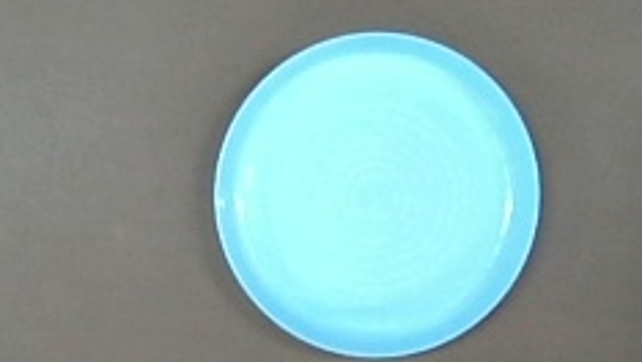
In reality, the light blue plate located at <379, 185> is 187 mm wide.
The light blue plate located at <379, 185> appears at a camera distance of 621 mm.
